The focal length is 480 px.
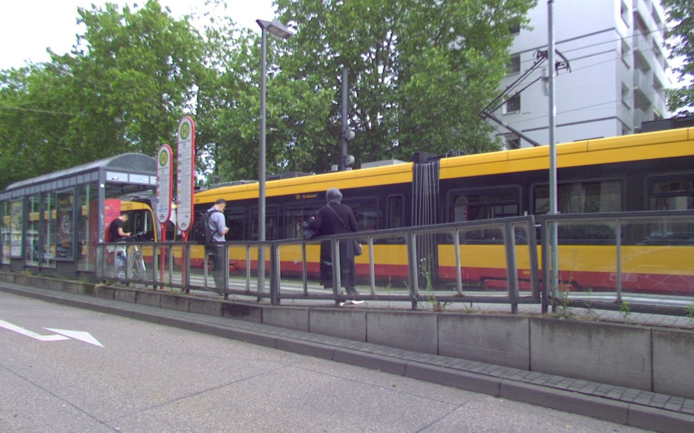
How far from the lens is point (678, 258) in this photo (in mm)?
8745

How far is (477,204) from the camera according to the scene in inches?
542

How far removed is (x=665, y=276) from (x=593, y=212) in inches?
230

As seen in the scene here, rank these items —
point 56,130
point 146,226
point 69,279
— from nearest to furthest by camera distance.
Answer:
point 69,279 → point 146,226 → point 56,130

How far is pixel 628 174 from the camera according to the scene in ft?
30.9

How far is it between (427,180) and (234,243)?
20.0ft

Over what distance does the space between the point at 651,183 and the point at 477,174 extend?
3532 mm

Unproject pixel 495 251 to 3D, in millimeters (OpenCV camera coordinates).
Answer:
(3351, 771, 10948)

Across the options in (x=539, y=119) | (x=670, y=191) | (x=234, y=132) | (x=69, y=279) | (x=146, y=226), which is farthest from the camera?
(x=539, y=119)

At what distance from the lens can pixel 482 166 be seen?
11.3 metres

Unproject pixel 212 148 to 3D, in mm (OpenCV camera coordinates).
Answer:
(-11577, -5653, 41705)

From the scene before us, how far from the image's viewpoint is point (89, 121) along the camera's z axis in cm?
3383

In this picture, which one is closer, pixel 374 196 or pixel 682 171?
pixel 682 171

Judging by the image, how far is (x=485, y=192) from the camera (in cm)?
1121

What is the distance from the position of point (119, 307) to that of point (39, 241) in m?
6.58

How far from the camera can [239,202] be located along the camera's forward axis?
17.3 m

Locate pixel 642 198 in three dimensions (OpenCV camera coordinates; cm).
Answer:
(553, -32, 910)

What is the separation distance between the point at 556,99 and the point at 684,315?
216 centimetres

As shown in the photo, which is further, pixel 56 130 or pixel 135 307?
pixel 56 130

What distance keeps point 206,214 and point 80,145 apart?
3752 centimetres

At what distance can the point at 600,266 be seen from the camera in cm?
956

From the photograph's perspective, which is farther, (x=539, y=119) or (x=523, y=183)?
(x=539, y=119)

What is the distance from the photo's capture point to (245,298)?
26.4 ft
